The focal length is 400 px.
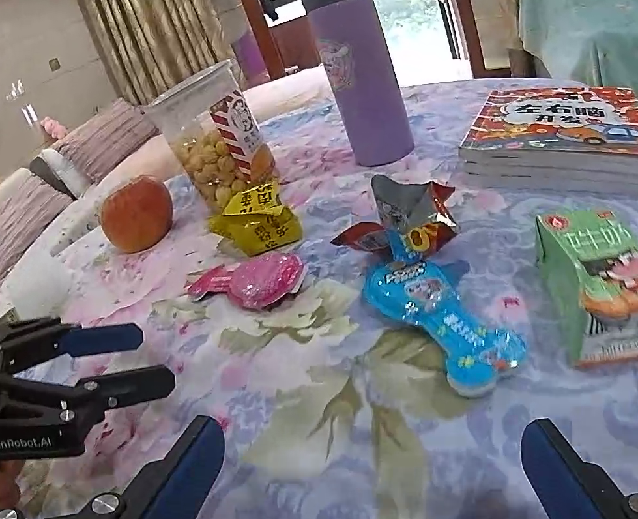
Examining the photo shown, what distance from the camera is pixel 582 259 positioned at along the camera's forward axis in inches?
6.03

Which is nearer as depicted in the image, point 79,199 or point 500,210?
point 500,210

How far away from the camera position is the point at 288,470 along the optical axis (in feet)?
0.499

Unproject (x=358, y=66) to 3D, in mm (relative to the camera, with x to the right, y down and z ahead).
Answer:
(30, -174, 328)

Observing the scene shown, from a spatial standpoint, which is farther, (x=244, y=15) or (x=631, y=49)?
(x=244, y=15)

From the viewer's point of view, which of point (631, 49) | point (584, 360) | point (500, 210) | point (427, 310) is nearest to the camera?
point (584, 360)

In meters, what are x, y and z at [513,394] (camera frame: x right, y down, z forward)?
(0.077, 0.053, 0.140)

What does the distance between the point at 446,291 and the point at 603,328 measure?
80mm

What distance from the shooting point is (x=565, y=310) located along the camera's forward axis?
0.489 feet

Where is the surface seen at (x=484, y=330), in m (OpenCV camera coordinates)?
(0.073, 0.031, 0.164)

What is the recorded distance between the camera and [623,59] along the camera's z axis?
1096 millimetres

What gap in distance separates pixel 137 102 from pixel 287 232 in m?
2.859

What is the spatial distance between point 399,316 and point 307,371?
5.3cm

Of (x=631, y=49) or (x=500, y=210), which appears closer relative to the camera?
(x=500, y=210)

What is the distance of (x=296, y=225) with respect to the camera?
1.008 ft

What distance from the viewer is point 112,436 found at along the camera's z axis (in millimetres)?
212

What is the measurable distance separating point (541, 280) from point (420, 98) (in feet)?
1.338

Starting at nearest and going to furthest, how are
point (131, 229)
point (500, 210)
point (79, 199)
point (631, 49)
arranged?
1. point (500, 210)
2. point (131, 229)
3. point (631, 49)
4. point (79, 199)

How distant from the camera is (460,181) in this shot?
29.8cm

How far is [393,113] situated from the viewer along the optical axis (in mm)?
356

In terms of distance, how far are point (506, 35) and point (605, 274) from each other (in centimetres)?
250.5

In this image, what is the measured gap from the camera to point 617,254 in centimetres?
14.6

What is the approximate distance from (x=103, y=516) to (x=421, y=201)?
0.212m
